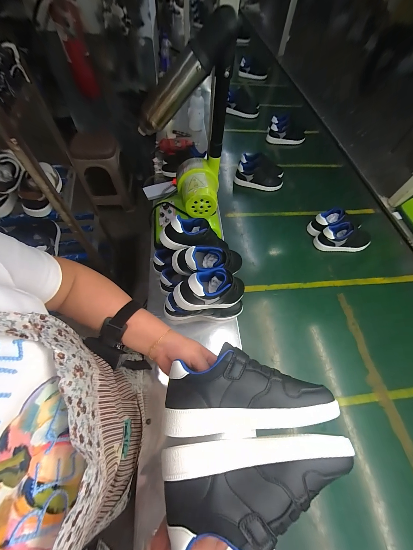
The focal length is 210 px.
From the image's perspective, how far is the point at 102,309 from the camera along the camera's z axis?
1.101 feet

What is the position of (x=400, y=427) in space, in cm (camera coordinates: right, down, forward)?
(49.8, 39.2, 54.1)

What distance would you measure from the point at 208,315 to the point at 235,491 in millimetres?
401

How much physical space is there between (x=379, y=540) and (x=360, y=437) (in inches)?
6.76

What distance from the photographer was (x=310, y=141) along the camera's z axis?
48.36 inches

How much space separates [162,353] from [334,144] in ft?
4.815

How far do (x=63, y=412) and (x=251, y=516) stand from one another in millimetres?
211

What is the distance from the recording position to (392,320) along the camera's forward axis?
697 mm

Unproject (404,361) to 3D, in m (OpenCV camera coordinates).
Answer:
(0.595, 0.259, 0.633)

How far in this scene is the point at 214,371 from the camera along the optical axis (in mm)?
276

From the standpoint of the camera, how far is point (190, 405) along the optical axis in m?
0.261

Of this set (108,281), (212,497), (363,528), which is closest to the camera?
(212,497)

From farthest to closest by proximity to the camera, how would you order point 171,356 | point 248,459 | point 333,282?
point 333,282 > point 171,356 > point 248,459

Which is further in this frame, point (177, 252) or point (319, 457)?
point (177, 252)

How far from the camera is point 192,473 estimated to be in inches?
9.03

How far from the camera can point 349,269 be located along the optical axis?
106.2 cm

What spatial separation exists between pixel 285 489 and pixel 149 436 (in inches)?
15.79

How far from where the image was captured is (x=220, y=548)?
24.0 cm

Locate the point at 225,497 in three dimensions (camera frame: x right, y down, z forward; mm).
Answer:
(20, 230, 218)

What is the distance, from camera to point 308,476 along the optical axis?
229 mm

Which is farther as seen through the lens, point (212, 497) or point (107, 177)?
point (107, 177)

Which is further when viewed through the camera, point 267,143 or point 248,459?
point 267,143

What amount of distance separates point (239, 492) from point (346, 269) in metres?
1.115
